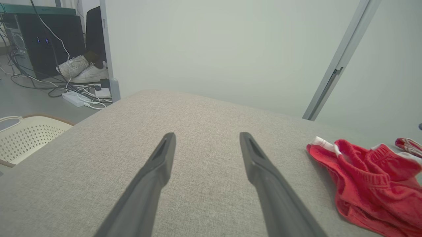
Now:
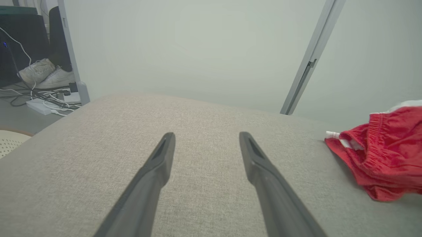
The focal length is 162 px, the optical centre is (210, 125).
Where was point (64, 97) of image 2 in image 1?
[95, 92]
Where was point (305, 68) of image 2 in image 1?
[331, 75]
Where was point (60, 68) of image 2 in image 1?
[93, 65]
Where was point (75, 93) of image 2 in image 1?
[106, 88]
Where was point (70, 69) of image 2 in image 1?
[102, 67]
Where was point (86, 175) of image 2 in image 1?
[132, 156]
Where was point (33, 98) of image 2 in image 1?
[68, 91]
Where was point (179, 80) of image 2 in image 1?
[203, 81]
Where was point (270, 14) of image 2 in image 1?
[298, 20]
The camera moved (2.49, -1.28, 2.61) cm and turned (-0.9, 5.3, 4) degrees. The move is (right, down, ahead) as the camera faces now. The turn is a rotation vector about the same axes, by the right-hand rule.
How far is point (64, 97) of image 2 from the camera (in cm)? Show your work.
Match in image 1: (95, 92)
Lens distortion: too large to triangulate
Depth ≈ 112.4 cm
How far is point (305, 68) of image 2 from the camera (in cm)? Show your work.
Match in image 1: (331, 75)
Lens distortion: small
Corrected for the turn = (331, 75) rotated by (0.9, -5.3, -4) degrees = (306, 68)
Shift in x = 306 - 305 = 1 px, too small to triangulate
Depth ≈ 68.7 cm
